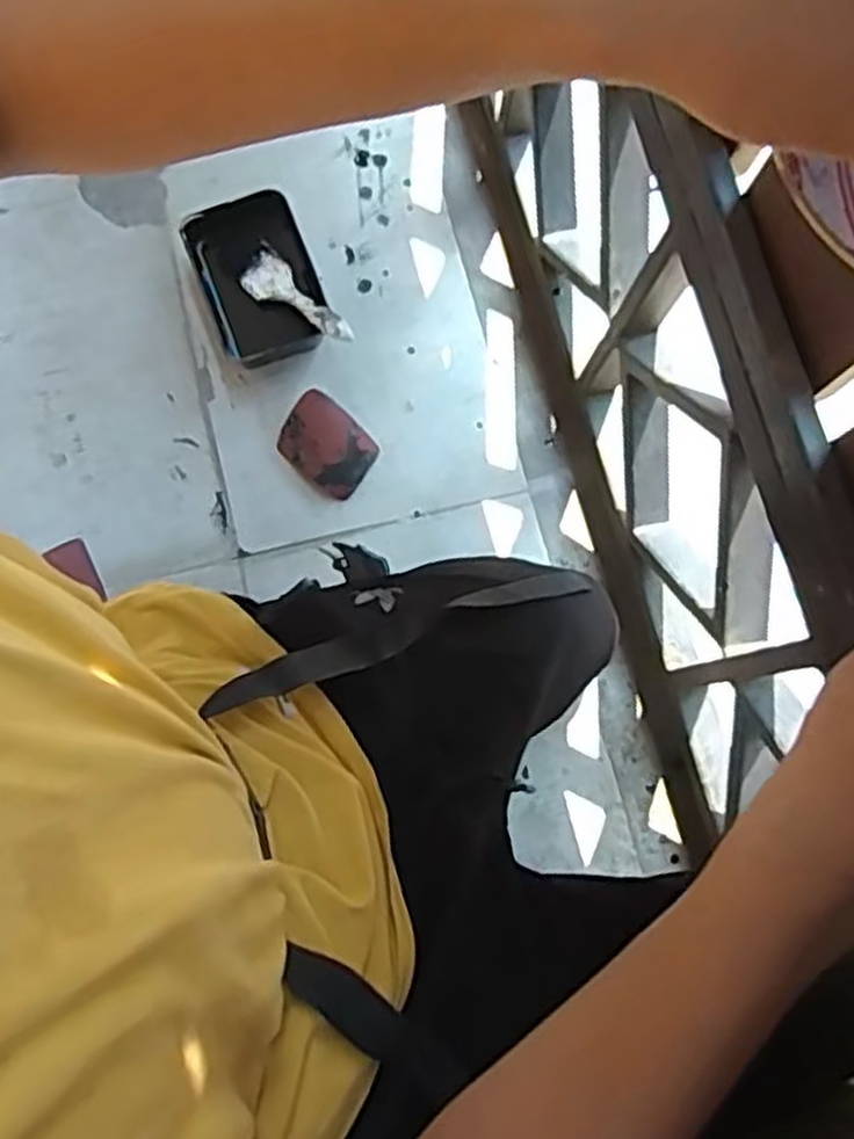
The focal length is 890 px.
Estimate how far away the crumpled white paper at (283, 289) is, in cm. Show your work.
Edge pixels: (260, 249), (351, 340)
Actual size ≈ 13.2 cm
Size in pixels = √((351 − 260)² + (340 − 249)²) = 129 px
Depth = focal length × actual size / size in pixels = 890 × 13.2 / 129 = 91.1 cm
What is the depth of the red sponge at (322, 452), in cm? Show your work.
Edge pixels: (289, 412), (364, 479)
Actual size ≈ 10.4 cm
Size in pixels = √((364 − 289)² + (479 − 412)²) = 101 px
Depth = focal length × actual size / size in pixels = 890 × 10.4 / 101 = 91.6 cm
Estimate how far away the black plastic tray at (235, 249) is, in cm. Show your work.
Edge pixels: (224, 202), (285, 359)
Actual size ≈ 17.6 cm
Size in pixels = √((285 − 224)² + (359 − 202)²) = 168 px
Depth = focal length × actual size / size in pixels = 890 × 17.6 / 168 = 93.2 cm
